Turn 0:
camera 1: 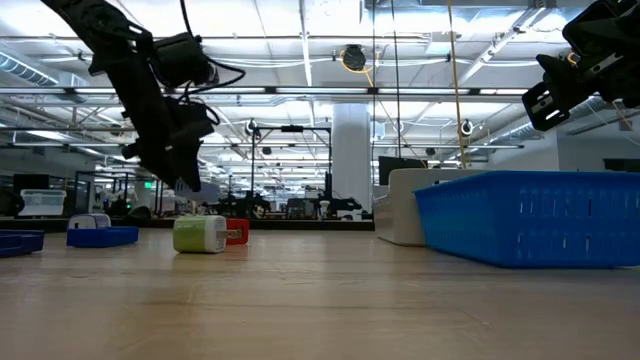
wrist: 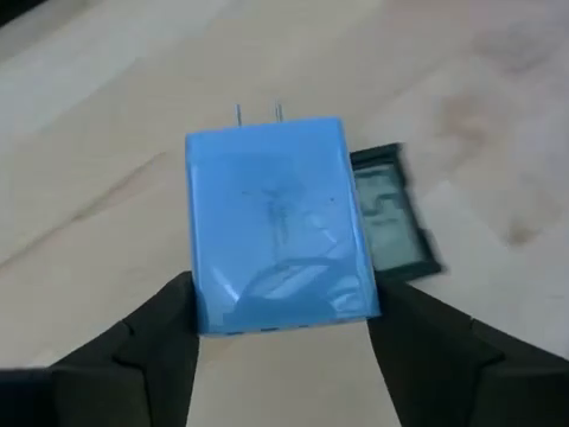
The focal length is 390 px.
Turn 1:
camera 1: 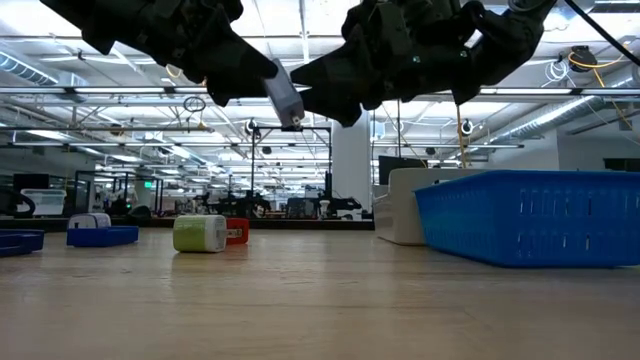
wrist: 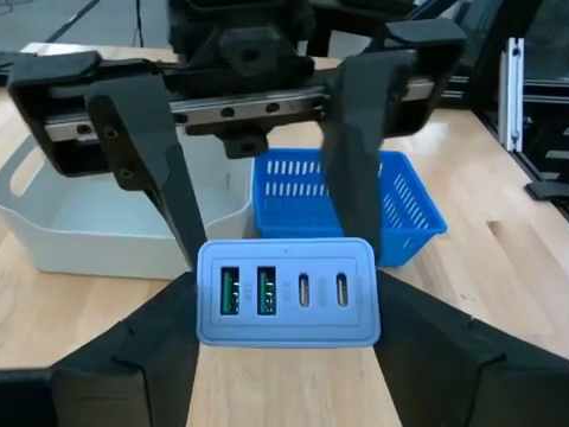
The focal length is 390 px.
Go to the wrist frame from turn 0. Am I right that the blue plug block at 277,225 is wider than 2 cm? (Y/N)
Y
